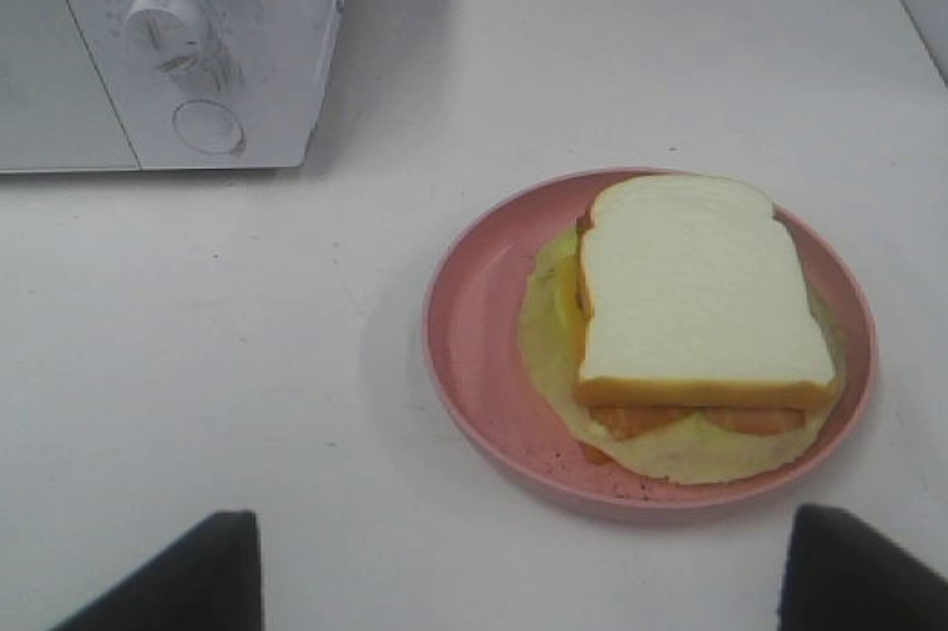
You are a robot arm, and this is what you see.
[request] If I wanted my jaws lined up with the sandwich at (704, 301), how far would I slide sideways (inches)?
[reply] Right 3.5 in.
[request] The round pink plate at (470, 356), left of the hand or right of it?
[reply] Left.
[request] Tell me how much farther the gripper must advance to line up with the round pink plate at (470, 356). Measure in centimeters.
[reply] 31.2 cm.
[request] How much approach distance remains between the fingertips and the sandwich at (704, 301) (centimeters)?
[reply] 28.3 cm.
